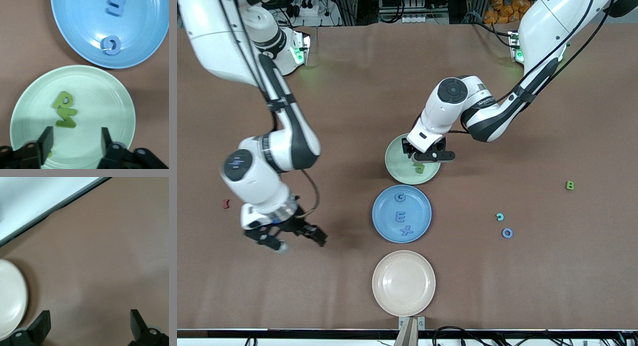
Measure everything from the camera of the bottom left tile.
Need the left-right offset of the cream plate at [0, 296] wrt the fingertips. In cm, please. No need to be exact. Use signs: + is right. -26
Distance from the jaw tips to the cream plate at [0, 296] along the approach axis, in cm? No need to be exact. 20
